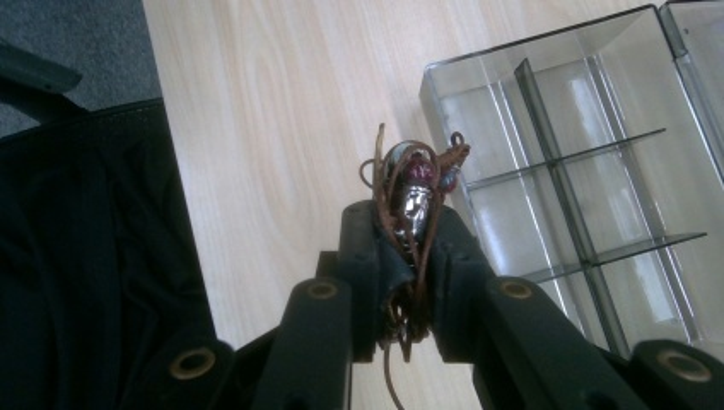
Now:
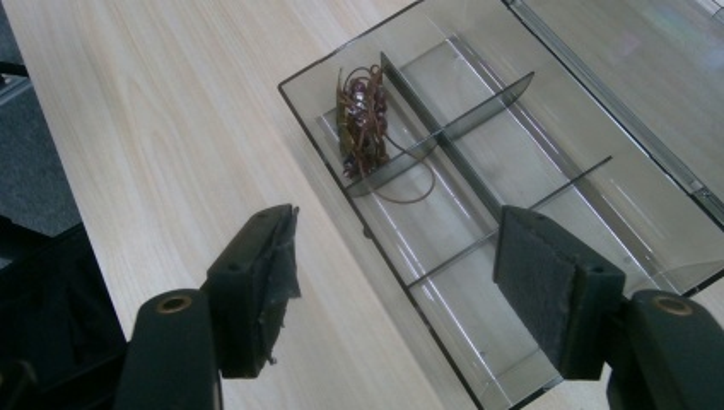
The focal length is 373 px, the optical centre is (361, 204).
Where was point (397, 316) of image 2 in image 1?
hidden
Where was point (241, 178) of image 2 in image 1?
[342, 136]
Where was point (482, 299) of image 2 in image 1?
hidden
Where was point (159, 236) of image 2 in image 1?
[248, 170]
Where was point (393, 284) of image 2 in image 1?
hidden
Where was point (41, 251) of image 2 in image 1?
[78, 123]
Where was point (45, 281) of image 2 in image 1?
[87, 158]
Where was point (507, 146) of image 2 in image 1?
[606, 186]
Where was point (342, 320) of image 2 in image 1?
hidden
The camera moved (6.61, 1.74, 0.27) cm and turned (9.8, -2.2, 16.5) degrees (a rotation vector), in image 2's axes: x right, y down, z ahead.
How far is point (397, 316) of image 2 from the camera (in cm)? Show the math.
In image 1: hidden, so can't triangulate
Estimated depth: about 19.8 cm
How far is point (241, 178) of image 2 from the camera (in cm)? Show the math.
In image 1: (342, 136)
Lens distortion: small
Without the rotation = (342, 136) rotated by (-9.8, 2.2, -16.5) degrees = (347, 206)
Disparity in x = 347 - 241 = 106 px
Pixels from centre = 347 - 361 = -14 px
Depth = (focal length * move right - pixels from centre * move ahead) / disparity = (373 * 6.61 - (-14) * 0.27) / 106 = (2465.53 - (-3.78)) / 106 = 2469.31 / 106 = 23.3 cm
